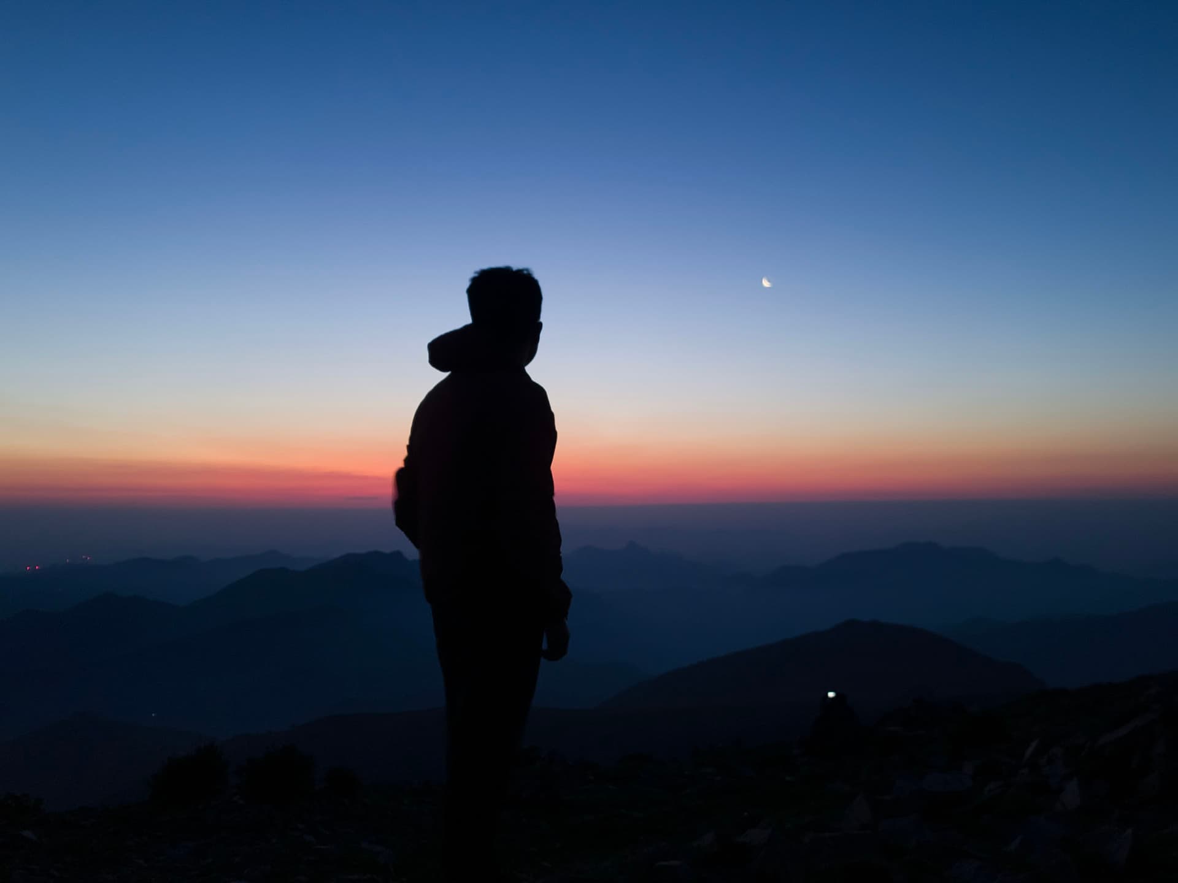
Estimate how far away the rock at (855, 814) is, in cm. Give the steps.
Edges: (858, 794), (858, 830)
Actual span ≈ 24.7 cm
Span in pixels = 830 − 794 = 36 px
Focal length ≈ 730 px
Distance = focal length × actual span ÷ span in pixels = 730 × 24.7 ÷ 36 = 500.9 cm
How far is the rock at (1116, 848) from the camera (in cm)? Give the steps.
Edges: (1118, 829), (1118, 868)
Actual span ≈ 20.1 cm
Span in pixels = 868 − 829 = 39 px
Distance = focal length × actual span ÷ span in pixels = 730 × 20.1 ÷ 39 = 376.2 cm
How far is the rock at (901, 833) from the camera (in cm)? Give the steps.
Edges: (880, 835), (928, 829)
Actual span ≈ 30.4 cm
Span in pixels = √((928 − 880)² + (835 − 829)²) = 48 px
Distance = focal length × actual span ÷ span in pixels = 730 × 30.4 ÷ 48 = 462.3 cm
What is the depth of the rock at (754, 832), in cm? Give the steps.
Edges: (736, 842), (772, 823)
Actual span ≈ 25.9 cm
Span in pixels = √((772 − 736)² + (842 − 823)²) = 41 px
Distance = focal length × actual span ÷ span in pixels = 730 × 25.9 ÷ 41 = 461.1 cm
